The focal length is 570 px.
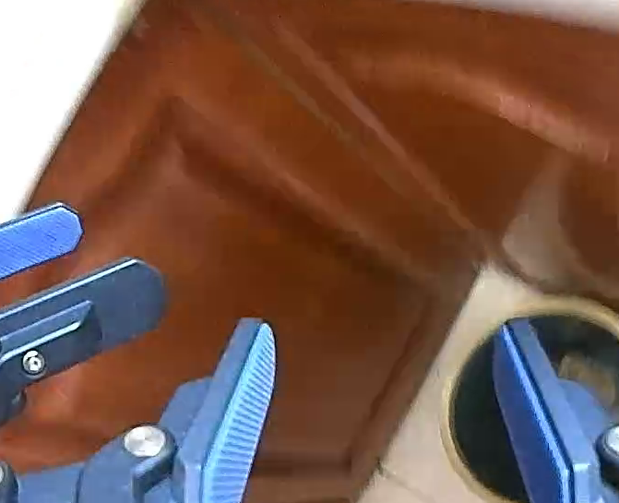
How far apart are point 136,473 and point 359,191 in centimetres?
47.4

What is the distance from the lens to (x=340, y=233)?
0.54 metres

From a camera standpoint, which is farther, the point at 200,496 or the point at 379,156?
the point at 379,156

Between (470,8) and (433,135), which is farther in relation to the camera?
(433,135)

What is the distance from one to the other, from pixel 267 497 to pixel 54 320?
1.965 feet

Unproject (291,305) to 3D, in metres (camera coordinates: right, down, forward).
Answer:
(-0.017, 0.051, 0.536)

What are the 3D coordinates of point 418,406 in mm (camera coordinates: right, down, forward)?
(159, 237, 828)

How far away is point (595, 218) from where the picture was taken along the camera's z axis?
1.093ft

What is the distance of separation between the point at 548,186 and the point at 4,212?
0.33 meters

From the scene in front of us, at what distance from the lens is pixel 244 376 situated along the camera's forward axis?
101 millimetres

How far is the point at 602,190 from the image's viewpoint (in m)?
0.28

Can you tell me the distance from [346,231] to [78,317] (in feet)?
1.46

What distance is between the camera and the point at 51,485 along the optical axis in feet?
0.25

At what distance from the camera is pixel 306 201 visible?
0.49 meters

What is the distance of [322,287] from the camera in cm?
55.9

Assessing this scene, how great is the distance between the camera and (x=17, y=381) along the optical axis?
0.317ft

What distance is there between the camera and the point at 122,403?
16.62 inches

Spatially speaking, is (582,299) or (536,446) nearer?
(536,446)

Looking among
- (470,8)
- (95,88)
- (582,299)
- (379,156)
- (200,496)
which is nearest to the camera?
(200,496)

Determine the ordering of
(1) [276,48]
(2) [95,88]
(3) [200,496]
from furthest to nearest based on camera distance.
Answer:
1. (1) [276,48]
2. (2) [95,88]
3. (3) [200,496]

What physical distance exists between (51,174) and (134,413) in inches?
8.49

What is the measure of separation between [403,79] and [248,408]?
0.24m

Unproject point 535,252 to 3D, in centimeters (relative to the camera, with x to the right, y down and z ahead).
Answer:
(22.9, 0.4, 54.6)
